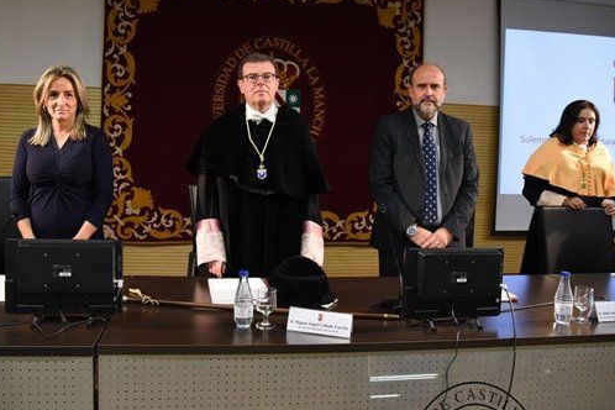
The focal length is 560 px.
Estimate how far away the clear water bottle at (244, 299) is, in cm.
155.6
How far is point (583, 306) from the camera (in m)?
1.74
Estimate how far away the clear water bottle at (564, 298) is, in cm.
168.3
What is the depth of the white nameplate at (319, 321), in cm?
152.9
